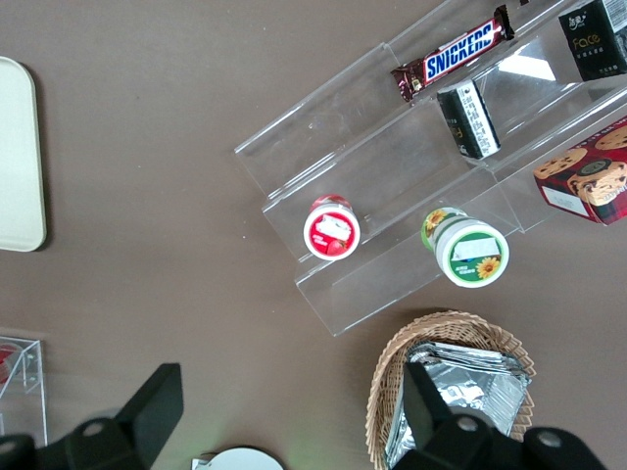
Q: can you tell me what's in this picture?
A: a robot gripper is over a grayish-brown table with a clear tiered stand holding snacks and small containers, a wicker basket with a silver packet in it, and a pale tray off to the left.
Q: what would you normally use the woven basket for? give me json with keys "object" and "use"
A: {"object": "woven basket", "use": "holding or carrying small items"}
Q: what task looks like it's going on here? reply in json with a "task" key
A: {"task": "sorting or arranging snacks on a clear display stand"}
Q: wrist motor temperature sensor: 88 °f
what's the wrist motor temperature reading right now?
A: 88 °f
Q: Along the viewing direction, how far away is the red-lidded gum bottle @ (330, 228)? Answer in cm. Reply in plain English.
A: Maybe 36.7 centimetres.
